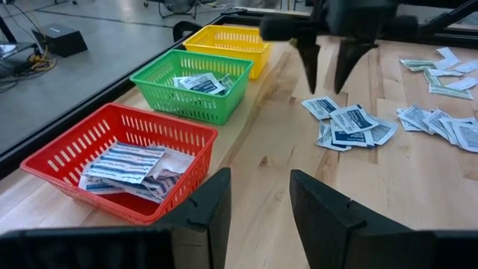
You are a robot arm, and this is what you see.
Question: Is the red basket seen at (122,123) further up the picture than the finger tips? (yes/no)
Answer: yes

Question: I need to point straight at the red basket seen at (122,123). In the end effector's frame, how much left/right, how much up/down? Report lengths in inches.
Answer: left by 6.2 in and down by 1.2 in

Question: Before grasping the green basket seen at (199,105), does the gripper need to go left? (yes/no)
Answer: yes

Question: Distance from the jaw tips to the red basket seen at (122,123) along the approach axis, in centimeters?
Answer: ~18.8 cm

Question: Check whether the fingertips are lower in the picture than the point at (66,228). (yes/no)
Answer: no

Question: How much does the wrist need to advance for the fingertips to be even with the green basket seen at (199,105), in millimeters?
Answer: ~225 mm

